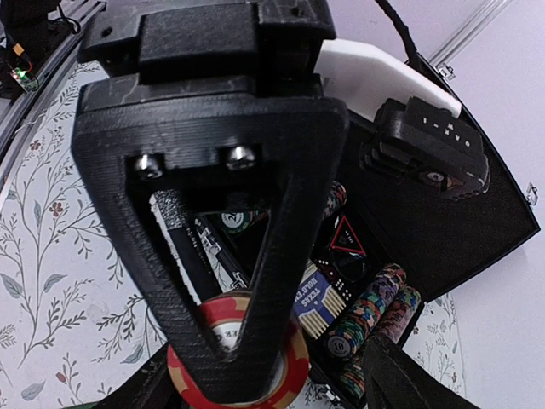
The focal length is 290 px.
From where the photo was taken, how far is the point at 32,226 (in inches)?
8.76

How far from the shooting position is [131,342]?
0.224 m

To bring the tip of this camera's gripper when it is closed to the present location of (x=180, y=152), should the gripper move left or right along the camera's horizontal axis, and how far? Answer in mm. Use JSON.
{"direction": "left", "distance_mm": 21}

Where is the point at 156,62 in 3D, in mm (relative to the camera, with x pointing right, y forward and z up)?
(-25, 53, 29)

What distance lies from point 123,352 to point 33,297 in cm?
10.0

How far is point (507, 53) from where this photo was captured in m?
0.407

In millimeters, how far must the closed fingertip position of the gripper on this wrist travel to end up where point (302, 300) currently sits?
213

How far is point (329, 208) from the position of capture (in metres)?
0.361

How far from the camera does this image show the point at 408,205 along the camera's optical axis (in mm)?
375

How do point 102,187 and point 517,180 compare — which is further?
point 517,180

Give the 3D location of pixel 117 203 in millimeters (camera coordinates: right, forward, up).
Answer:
(-35, 58, 0)

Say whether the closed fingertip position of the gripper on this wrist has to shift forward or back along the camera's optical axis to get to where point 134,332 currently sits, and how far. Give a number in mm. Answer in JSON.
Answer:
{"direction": "forward", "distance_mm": 137}

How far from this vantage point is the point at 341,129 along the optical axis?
2.34 inches

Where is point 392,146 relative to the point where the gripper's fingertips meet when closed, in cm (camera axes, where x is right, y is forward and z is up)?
(4.1, 0.2, 7.2)

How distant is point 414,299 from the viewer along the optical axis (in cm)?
35.0

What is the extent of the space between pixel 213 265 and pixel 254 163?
9.99 inches

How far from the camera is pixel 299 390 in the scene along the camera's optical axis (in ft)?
0.230

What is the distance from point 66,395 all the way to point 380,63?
318mm

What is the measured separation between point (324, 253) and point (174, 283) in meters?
0.305

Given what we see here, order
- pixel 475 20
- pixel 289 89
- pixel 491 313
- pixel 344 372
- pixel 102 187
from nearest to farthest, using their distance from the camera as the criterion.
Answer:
pixel 102 187
pixel 289 89
pixel 344 372
pixel 491 313
pixel 475 20

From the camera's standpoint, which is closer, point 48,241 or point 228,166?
point 228,166

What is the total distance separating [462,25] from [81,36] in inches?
31.40

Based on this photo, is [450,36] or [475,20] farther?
[450,36]

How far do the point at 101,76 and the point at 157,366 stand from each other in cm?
42.3

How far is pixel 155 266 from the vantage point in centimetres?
6.1

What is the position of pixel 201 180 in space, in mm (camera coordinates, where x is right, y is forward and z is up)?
(-17, 68, 5)

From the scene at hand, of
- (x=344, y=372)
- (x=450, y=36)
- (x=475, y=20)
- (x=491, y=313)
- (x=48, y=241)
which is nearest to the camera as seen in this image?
(x=48, y=241)
